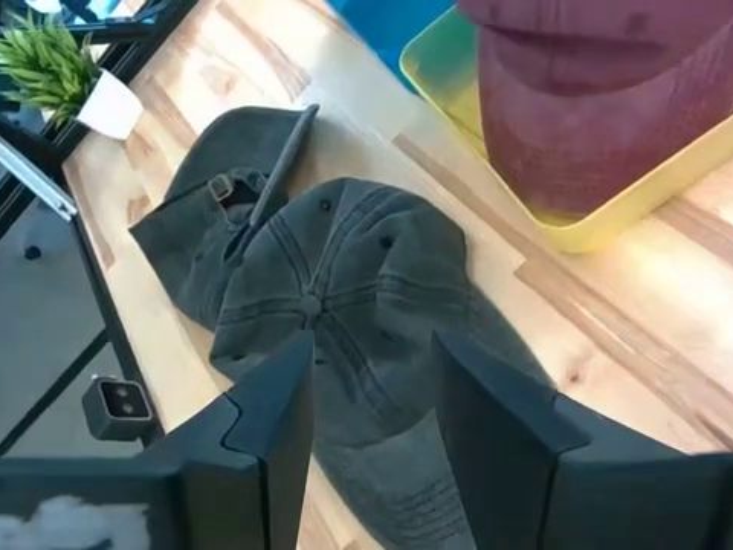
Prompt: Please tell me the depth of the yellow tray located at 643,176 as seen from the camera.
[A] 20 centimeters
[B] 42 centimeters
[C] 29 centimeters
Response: [C]

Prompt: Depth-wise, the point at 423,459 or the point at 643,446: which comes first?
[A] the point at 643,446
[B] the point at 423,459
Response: [A]

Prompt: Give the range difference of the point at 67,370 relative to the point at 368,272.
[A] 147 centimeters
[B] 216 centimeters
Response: [A]

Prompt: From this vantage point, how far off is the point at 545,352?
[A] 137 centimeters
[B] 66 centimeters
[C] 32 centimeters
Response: [C]

